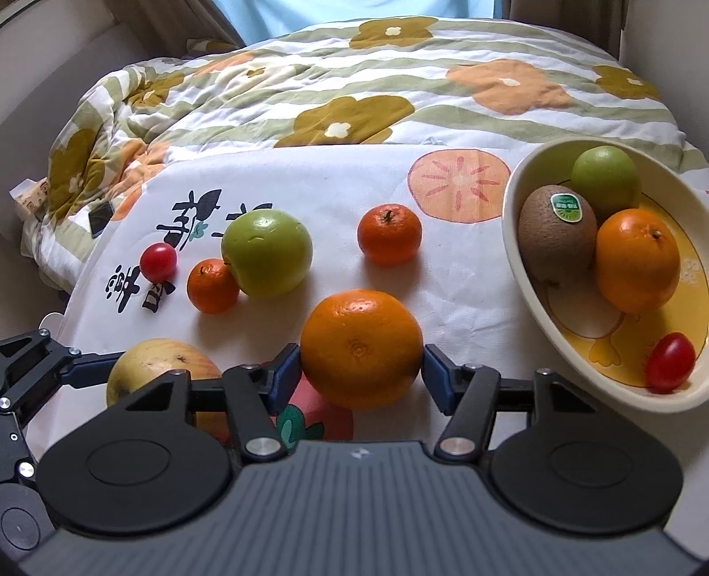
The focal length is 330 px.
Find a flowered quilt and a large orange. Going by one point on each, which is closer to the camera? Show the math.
Flowered quilt: at (355, 89), depth ≈ 67.2 cm
Large orange: at (361, 348), depth ≈ 12.1 cm
Comparison: 12.1 < 67.2
Answer: large orange
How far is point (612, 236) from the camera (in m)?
0.137
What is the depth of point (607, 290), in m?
0.141
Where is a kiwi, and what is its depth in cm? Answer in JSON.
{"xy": [556, 235], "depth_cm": 15.0}
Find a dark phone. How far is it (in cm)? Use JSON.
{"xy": [101, 217], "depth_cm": 64.8}
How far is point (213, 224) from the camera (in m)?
0.259
